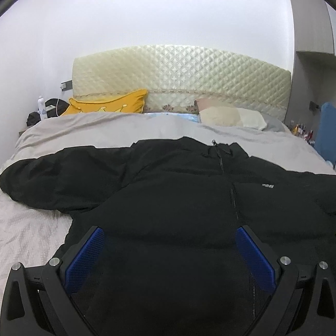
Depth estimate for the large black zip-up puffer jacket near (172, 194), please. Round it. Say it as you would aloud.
Twenty-seven centimetres
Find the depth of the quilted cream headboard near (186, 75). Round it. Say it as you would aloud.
Ninety-seven centimetres
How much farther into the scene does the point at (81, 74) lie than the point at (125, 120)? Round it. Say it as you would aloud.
Nineteen centimetres
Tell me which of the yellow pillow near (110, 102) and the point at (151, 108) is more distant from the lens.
The point at (151, 108)
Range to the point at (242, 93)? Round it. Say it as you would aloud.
Ninety-eight centimetres
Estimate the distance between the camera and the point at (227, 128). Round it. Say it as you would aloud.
Seventy-one centimetres
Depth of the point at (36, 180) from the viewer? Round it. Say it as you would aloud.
Twenty-eight centimetres
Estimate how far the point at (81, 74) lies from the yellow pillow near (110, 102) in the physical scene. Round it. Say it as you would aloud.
Forty-two centimetres
